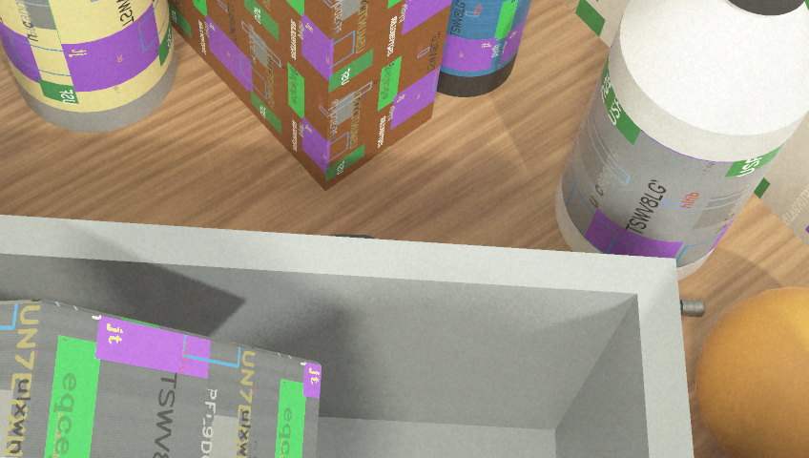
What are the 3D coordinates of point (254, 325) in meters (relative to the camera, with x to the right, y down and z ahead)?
(-0.045, 0.029, 0.341)

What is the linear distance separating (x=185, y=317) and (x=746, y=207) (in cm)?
24.8

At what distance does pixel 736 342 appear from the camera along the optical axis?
38.4 centimetres

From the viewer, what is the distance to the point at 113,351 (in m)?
0.210

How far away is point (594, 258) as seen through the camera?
317 millimetres

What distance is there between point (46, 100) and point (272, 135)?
90 millimetres

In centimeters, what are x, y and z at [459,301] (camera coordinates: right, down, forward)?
(1.5, 2.0, 32.1)

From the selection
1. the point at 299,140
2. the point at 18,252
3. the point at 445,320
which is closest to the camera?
the point at 18,252

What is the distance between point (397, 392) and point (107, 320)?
18.9 cm

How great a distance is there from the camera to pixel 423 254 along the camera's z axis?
314 mm

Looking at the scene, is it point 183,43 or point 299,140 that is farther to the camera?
point 183,43

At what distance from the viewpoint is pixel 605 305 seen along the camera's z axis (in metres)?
0.320

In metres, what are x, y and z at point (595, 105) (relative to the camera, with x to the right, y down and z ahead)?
(0.067, -0.043, 0.398)

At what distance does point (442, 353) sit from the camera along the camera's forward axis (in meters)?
0.355

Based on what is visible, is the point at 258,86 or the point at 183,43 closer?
the point at 258,86

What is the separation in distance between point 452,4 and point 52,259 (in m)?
0.196

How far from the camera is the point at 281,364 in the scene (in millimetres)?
258

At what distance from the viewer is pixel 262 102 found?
0.457 metres

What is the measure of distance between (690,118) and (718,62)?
2.0 centimetres

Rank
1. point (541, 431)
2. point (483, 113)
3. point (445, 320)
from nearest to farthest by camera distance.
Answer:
point (445, 320), point (541, 431), point (483, 113)

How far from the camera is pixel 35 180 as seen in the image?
1.480ft

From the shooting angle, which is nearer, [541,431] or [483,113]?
[541,431]

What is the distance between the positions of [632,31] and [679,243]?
0.300ft
